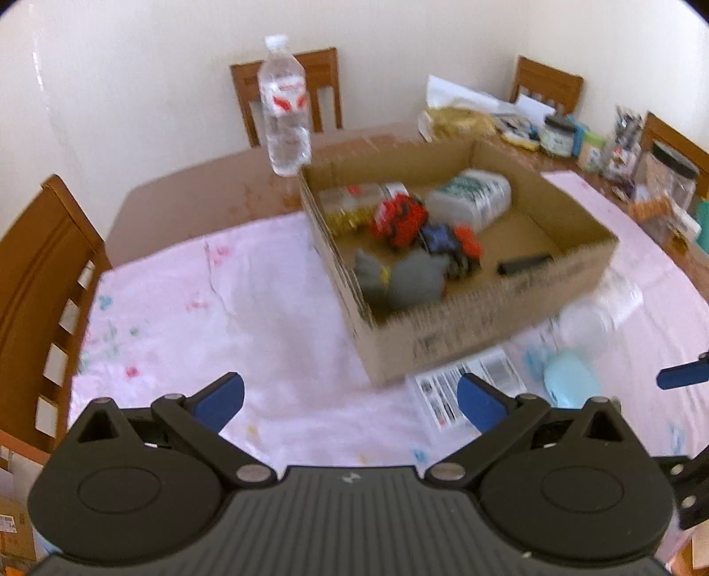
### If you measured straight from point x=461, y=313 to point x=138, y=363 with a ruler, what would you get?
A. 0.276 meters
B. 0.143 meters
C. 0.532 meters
A

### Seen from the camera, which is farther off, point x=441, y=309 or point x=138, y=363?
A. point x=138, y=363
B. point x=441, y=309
A

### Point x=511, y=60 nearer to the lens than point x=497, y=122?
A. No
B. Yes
A

